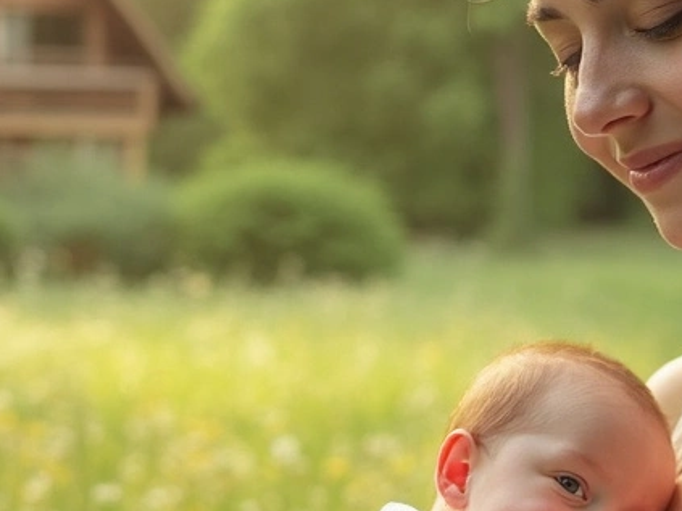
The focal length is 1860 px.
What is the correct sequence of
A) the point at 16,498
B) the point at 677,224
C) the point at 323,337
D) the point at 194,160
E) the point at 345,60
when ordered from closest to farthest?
1. the point at 677,224
2. the point at 16,498
3. the point at 323,337
4. the point at 345,60
5. the point at 194,160

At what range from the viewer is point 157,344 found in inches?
504

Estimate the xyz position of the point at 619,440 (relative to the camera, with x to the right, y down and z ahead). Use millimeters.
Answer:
(360, 240, 2393)

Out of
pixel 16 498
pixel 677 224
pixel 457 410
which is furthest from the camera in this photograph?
pixel 16 498

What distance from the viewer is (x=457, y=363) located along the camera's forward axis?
11413 millimetres

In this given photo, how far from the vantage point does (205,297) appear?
60.4 ft

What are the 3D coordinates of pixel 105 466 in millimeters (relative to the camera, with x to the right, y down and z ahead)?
(-941, 845, 7434)

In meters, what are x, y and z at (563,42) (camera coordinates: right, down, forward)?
(0.27, -0.26, 2.24)

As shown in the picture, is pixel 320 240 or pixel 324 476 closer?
pixel 324 476

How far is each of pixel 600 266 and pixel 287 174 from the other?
5.98 meters

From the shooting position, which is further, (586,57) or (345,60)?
(345,60)

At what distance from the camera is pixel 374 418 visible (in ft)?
29.2

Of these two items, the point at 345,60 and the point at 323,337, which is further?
the point at 345,60

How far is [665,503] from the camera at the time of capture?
2.47 metres

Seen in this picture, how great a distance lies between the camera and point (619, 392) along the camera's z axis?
2.46m

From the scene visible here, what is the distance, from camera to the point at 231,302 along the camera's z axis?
1767 centimetres

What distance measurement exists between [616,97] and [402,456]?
5286mm

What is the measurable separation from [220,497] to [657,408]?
4.19 m

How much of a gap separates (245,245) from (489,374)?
63.9 feet

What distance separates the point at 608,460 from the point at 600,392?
4.1 inches

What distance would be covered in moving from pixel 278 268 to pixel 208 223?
102cm

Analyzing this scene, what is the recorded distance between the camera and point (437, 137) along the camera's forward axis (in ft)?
112

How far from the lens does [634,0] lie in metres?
2.06
